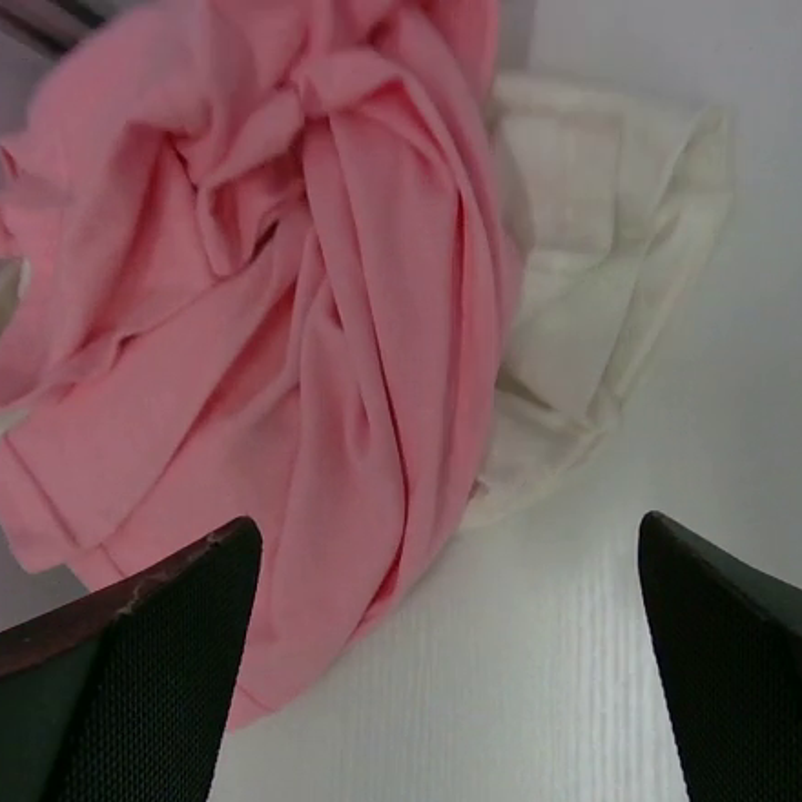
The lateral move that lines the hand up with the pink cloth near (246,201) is 70 mm left.
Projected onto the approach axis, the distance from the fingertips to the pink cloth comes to 146 mm.
